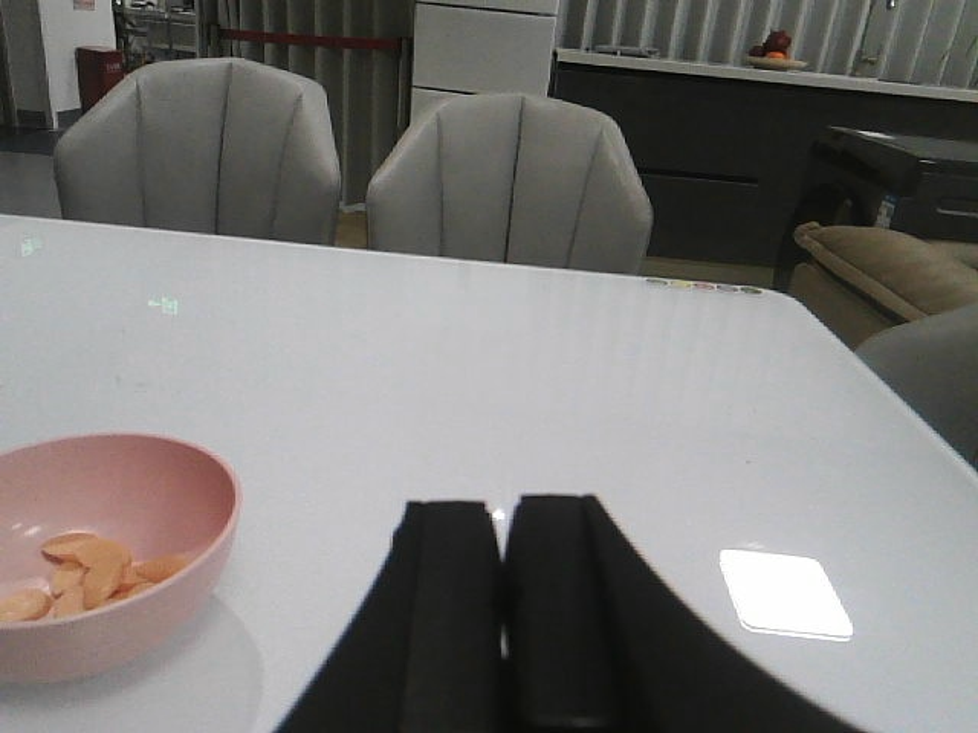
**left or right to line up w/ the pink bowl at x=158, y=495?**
Left

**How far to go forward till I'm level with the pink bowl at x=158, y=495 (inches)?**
Approx. 9.1 in

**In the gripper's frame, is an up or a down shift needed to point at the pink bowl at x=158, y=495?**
Down

